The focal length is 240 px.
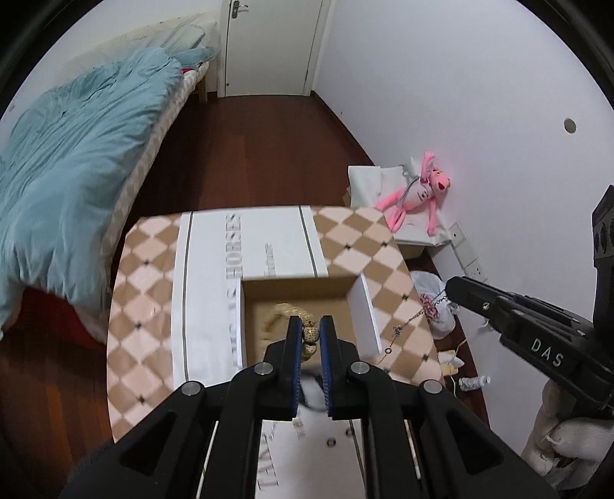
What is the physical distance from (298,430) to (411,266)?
886 millimetres

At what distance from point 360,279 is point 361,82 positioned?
1.496m

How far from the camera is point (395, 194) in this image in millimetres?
930

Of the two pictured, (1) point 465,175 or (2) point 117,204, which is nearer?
(2) point 117,204

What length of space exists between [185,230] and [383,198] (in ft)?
2.546

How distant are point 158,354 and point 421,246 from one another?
37.84 inches

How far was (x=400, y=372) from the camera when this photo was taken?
13.31 inches

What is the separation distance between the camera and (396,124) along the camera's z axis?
1.011 m

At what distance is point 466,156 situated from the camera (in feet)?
2.211

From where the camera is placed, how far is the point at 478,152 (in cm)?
61.6

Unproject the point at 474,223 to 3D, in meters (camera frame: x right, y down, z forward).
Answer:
(0.615, -0.138, 0.713)

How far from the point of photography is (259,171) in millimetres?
1225

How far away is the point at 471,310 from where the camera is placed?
130 millimetres

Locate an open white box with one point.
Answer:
[368,315]

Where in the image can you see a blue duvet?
[76, 173]

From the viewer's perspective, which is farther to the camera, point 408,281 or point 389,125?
point 389,125

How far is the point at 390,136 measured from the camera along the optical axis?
3.577 ft

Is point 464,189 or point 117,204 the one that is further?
point 464,189

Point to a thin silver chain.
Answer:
[411,321]

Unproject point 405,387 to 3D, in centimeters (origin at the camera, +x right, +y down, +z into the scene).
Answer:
(3.3, 4.4, 6.8)
